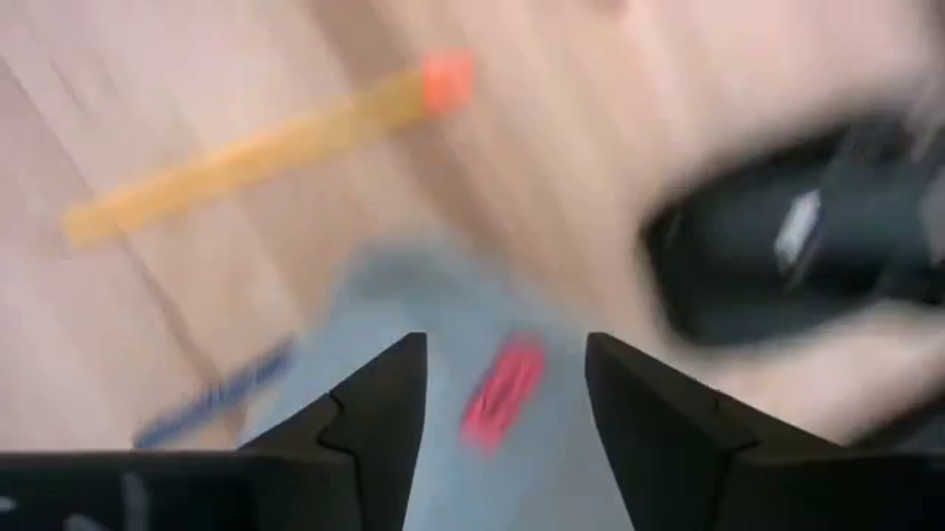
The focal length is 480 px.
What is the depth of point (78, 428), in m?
0.205
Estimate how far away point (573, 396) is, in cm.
23.5
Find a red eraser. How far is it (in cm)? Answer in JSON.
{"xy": [502, 391], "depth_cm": 22.7}
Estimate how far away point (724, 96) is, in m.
0.230
